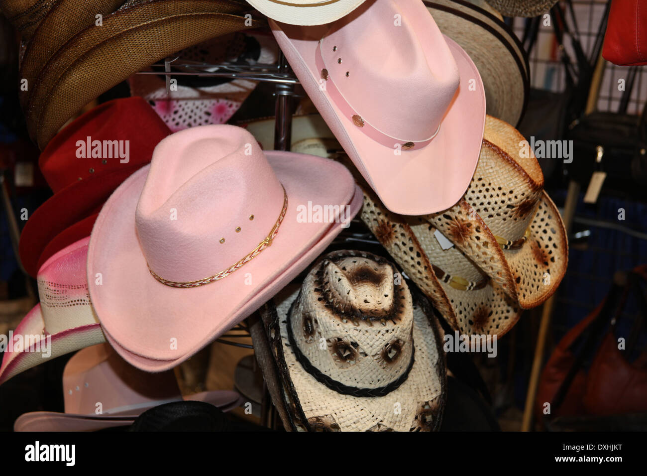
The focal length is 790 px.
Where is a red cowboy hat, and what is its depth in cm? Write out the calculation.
Pixel: (88, 172)
Opposite edges: (23, 264), (143, 99)
Size in pixels = sqrt((143 - 23)^2 + (264 - 99)^2) = 204 px
Physical size ≈ 26.7 cm
Depth = focal length * physical size / size in pixels = 790 * 26.7 / 204 = 103.4 cm
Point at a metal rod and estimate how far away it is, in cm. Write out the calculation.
Pixel: (283, 110)
Opposite edges: (282, 53), (282, 149)
Size in pixels = 149 - 53 = 96 px
Physical size ≈ 13.0 cm
Depth = focal length * physical size / size in pixels = 790 * 13.0 / 96 = 107.0 cm
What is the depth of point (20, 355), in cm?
97.4
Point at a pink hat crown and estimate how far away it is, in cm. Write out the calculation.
Pixel: (206, 202)
Opposite edges: (162, 282), (249, 134)
Size in pixels = sqrt((249 - 162)^2 + (282 - 134)^2) = 172 px
Physical size ≈ 19.4 cm
Depth = focal length * physical size / size in pixels = 790 * 19.4 / 172 = 89.1 cm
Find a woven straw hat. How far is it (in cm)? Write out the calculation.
Pixel: (353, 350)
Opposite edges: (277, 296), (441, 414)
Size in pixels = sqrt((441 - 277)^2 + (414 - 296)^2) = 202 px
Physical size ≈ 24.4 cm
Depth = focal length * physical size / size in pixels = 790 * 24.4 / 202 = 95.4 cm
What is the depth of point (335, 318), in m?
0.913
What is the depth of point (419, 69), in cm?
87.5
